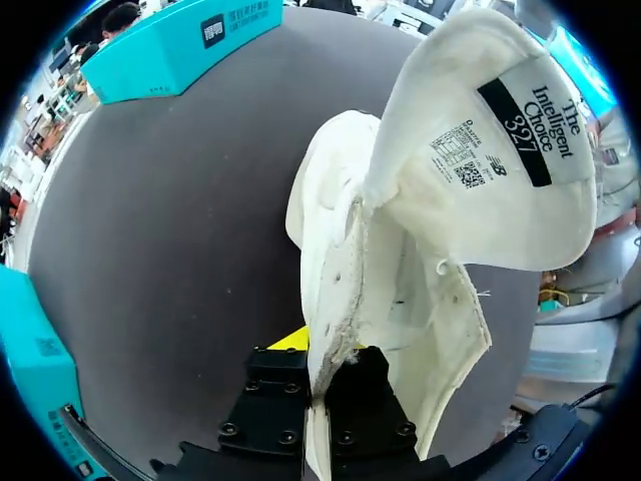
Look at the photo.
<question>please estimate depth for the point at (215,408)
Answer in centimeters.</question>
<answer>It's about 13.0 centimeters away.</answer>
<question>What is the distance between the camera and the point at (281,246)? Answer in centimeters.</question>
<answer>Somewhere near 17.3 centimeters.</answer>
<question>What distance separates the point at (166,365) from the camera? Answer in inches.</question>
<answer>Approximately 5.2 inches.</answer>
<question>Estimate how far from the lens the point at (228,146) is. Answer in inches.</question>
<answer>Around 7.5 inches.</answer>
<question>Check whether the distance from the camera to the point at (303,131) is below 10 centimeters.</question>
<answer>No</answer>
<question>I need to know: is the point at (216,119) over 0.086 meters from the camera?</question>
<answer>Yes</answer>
